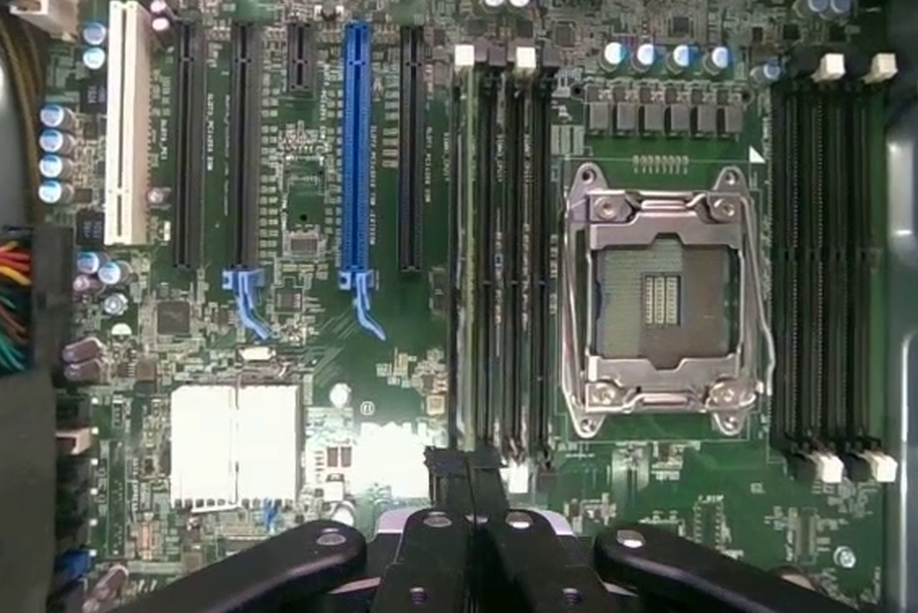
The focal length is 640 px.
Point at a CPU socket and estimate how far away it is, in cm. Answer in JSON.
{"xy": [665, 322], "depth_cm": 24.1}
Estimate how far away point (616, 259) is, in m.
0.240
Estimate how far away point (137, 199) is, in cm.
22.6
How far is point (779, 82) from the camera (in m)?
0.245
